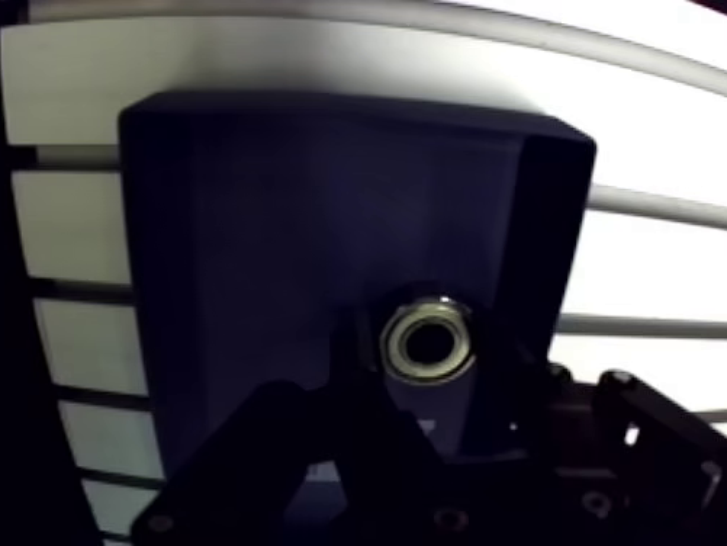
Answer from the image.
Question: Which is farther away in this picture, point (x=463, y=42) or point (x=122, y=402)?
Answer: point (x=122, y=402)

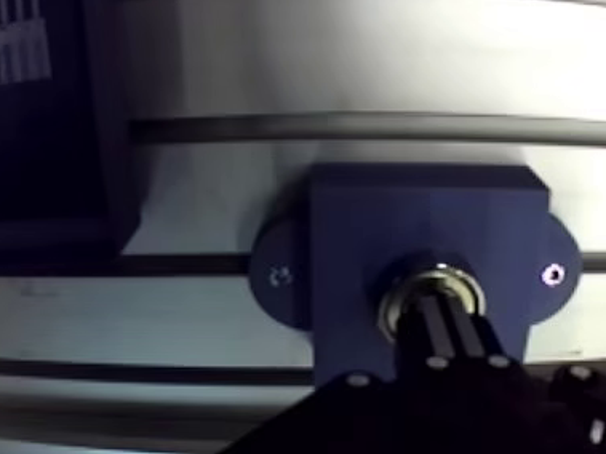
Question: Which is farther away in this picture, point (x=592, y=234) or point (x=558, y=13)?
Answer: point (x=592, y=234)

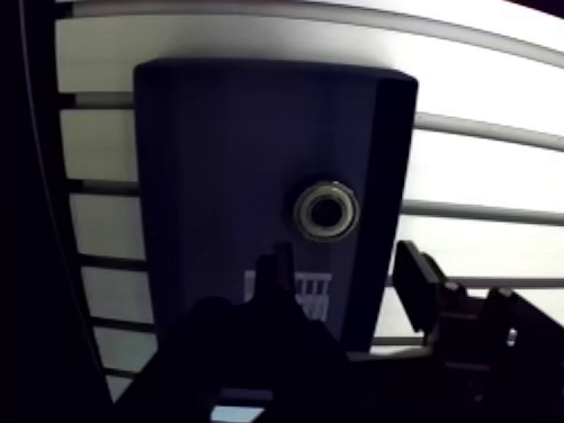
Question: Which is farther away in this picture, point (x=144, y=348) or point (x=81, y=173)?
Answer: point (x=144, y=348)

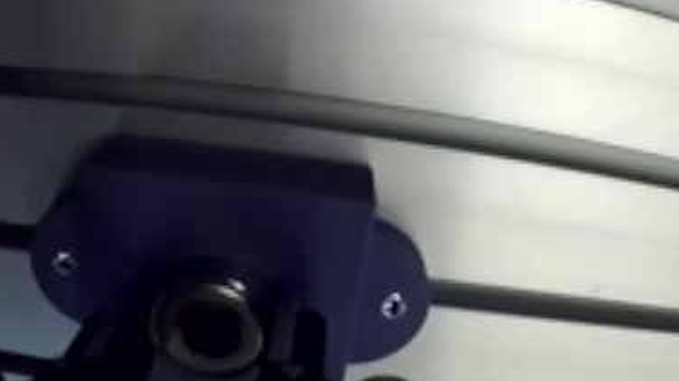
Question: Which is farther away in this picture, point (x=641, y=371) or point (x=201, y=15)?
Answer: point (x=641, y=371)

